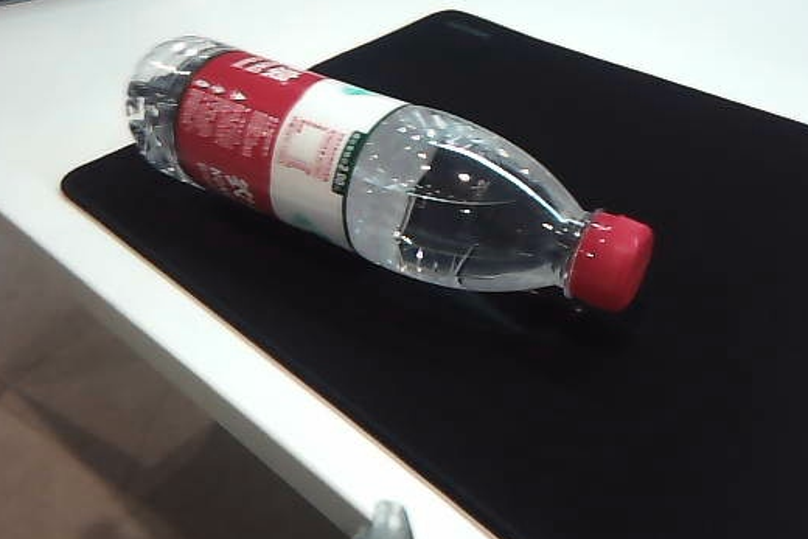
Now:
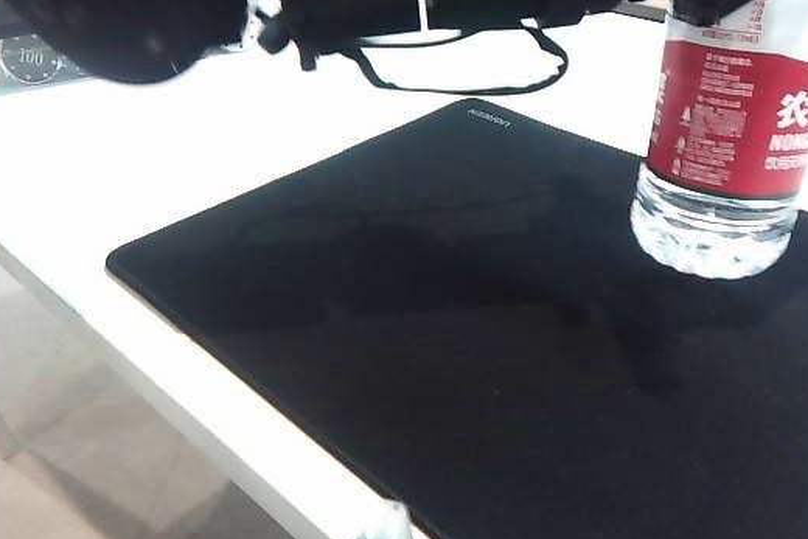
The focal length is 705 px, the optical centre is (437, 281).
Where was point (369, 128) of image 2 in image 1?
[341, 43]
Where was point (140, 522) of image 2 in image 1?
[131, 459]
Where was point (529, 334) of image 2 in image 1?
hidden
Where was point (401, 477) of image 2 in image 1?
[374, 401]
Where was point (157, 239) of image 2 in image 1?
[115, 162]
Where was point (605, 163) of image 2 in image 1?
[593, 76]
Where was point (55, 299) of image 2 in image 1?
[8, 225]
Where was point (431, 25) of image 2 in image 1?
out of view
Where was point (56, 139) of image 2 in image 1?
[8, 59]
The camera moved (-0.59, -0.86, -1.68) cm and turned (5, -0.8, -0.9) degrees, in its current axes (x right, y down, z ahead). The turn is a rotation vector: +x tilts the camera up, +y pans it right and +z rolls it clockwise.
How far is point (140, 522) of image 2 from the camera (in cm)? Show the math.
Match in image 1: (131, 459)
Lens distortion: small
Corrected for the turn = (131, 459) rotated by (-5, 0.8, 0.9) degrees = (132, 520)
Shift in x = 132 − 140 = -8 px, too small to triangulate
Estimated depth ≈ 107.5 cm
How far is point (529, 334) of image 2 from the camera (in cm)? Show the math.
Match in image 1: hidden, so can't triangulate
Estimated depth ≈ 30.9 cm
